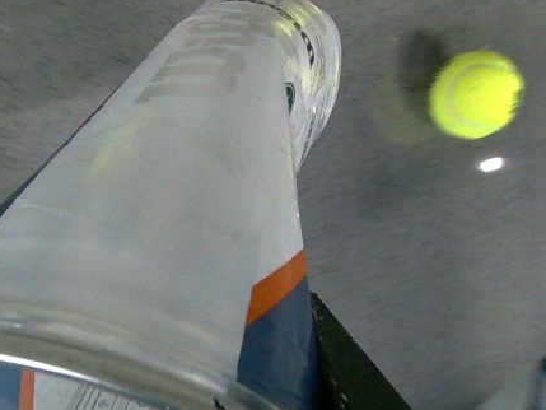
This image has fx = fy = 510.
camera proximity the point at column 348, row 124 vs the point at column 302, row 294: The point at column 302, row 294
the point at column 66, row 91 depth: 0.270 m
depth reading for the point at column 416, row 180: 0.430 m
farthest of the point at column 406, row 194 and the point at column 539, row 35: The point at column 539, row 35
